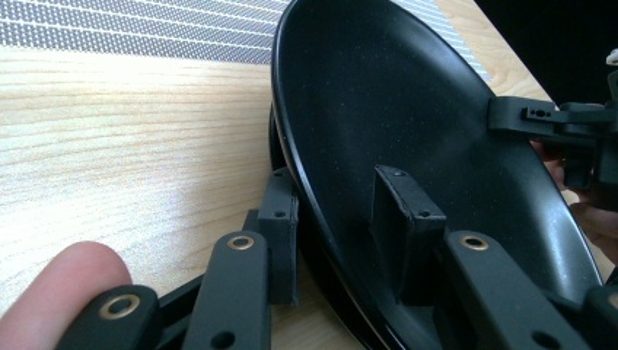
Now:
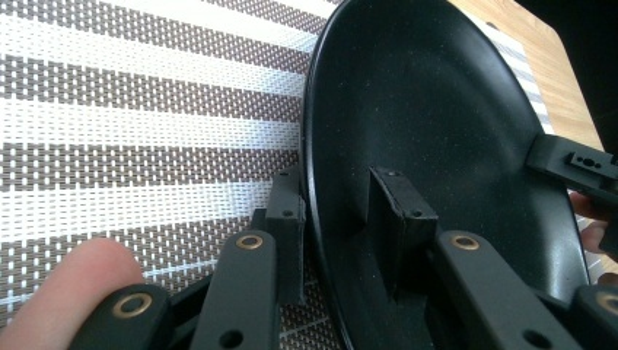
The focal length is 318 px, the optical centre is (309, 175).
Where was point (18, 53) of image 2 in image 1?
out of view
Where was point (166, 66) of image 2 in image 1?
out of view
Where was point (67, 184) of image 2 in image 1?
out of view
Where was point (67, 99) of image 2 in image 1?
out of view
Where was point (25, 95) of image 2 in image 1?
out of view
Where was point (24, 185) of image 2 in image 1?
out of view
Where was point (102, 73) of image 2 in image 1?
out of view
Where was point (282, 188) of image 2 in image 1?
on the gripper
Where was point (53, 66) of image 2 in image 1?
out of view
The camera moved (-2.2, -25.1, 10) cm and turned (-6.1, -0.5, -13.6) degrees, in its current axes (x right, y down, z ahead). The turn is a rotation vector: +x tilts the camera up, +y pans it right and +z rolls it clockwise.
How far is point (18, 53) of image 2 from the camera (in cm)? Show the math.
In image 1: out of view, so can't triangulate
Estimated depth ≈ 8.0 cm
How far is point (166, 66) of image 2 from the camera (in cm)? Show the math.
In image 1: out of view, so can't triangulate
Estimated depth ≈ 10.1 cm
